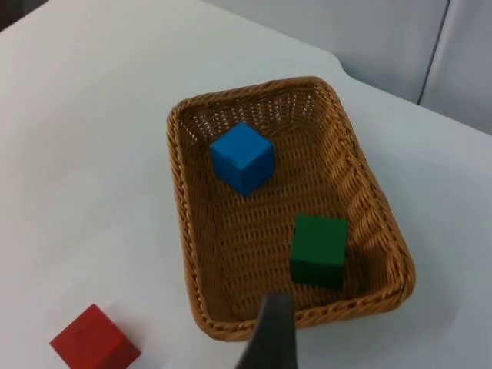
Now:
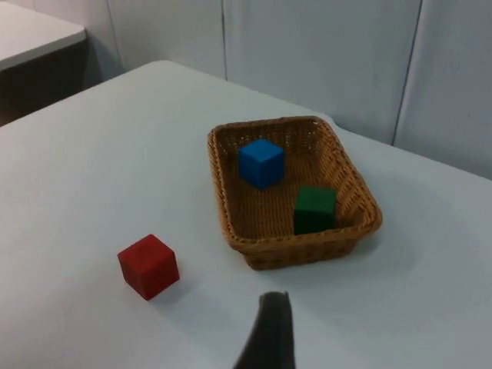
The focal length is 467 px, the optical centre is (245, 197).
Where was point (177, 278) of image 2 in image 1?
[138, 354]
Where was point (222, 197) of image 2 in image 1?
[188, 239]
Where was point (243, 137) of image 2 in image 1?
[217, 114]
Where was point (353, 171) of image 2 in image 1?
[370, 184]
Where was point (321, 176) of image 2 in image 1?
[326, 170]
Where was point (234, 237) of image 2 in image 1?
[207, 320]
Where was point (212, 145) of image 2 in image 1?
[173, 140]
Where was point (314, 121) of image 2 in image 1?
[314, 85]
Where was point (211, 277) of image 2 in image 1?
[182, 348]
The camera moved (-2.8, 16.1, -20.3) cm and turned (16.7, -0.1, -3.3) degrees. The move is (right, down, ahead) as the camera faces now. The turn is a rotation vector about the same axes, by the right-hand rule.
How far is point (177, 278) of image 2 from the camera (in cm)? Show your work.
Match in image 1: (138, 354)
Lens distortion: small
Corrected for the turn = (138, 354) rotated by (-16.7, 0.1, 3.3) degrees = (107, 519)
Disparity in y = 519 − 278 = 241 px
Pixels from centre = 519 − 197 = 322 px
Depth = (focal length × move down − pixels from centre × move ahead) ÷ disparity = (467 × 16.1 − 322 × (-20.3)) ÷ 241 = (7518.7 − (-6536.6)) ÷ 241 = 14055.3 ÷ 241 = 58.3 cm
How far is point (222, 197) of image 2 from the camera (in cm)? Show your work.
Match in image 1: (188, 239)
Lens distortion: small
Corrected for the turn = (188, 239) rotated by (-16.7, 0.1, 3.3) degrees = (178, 380)
Disparity in y = 380 − 197 = 183 px
Pixels from centre = 380 − 197 = 183 px
Depth = (focal length × move down − pixels from centre × move ahead) ÷ disparity = (467 × 16.1 − 183 × (-20.3)) ÷ 183 = (7518.7 − (-3714.9)) ÷ 183 = 11233.6 ÷ 183 = 61.4 cm
